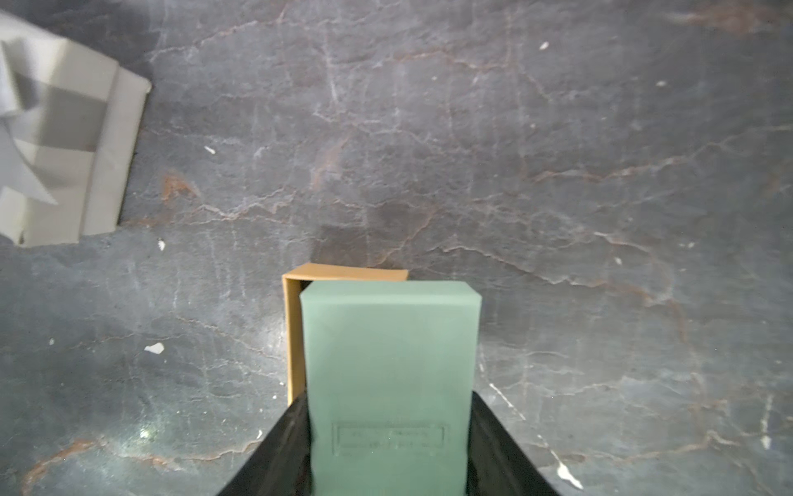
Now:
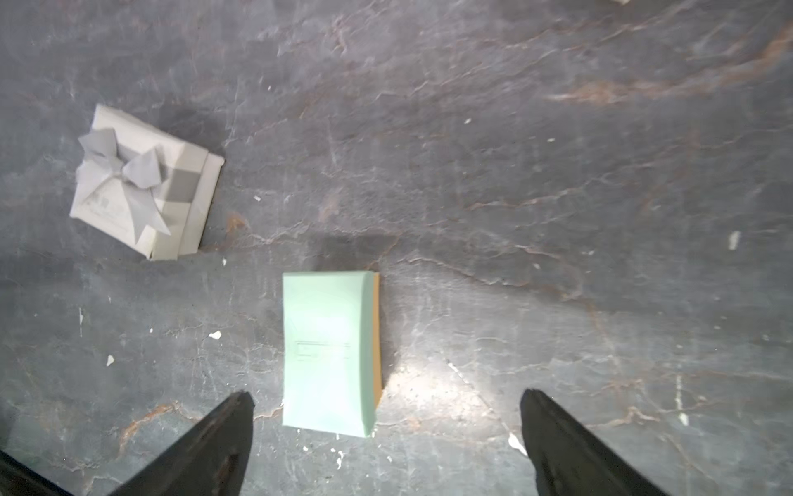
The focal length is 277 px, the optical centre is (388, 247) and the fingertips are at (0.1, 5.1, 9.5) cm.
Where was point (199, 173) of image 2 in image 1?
[104, 102]
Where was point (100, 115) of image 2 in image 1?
out of view
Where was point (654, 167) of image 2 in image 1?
[790, 132]
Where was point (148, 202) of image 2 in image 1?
[4, 146]
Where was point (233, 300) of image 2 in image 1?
[179, 301]
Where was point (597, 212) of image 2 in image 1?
[708, 191]
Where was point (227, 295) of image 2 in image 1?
[169, 293]
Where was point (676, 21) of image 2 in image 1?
out of view
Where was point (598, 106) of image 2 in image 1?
[734, 37]
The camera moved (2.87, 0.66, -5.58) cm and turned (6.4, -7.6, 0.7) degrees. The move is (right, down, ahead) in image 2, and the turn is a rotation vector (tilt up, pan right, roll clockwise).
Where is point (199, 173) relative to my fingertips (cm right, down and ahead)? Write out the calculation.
Match in image 1: (104, 102)
Lens distortion: small
Corrected for the turn = (104, 102) rotated by (-6.4, 7.6, -0.7) degrees = (180, 155)
Shift in x = 180 - 199 = -19 px
Pixels from centre = 180 - 388 = -208 px
Depth = (focal length * move right - pixels from centre * move ahead) / shift = (277 * 2.87 - (-208) * (-5.58)) / (-19) = (794.99 - 1160.64) / (-19) = -365.65 / (-19) = 19.2 cm
Right of the camera ≈ -13.1 cm
Down from the camera ≈ -4.7 cm
From the fingertips = (right, down, depth) - fingertips = (-13.1, -4.7, 19.2) - (0.1, 5.1, 9.5) = (-13.2, -9.8, 9.7) cm
Would the fingertips close on that exact spot? no
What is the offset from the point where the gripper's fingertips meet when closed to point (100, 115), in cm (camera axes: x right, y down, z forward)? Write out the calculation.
Match in image 1: out of view, so can't triangulate
Depth ≈ 18.0 cm
Right of the camera ≈ -18.8 cm
Down from the camera ≈ -8.0 cm
From the fingertips = (right, down, depth) - fingertips = (-18.8, -8.0, 18.0) - (0.1, 5.1, 9.5) = (-18.9, -13.1, 8.5) cm
Would the fingertips close on that exact spot? no
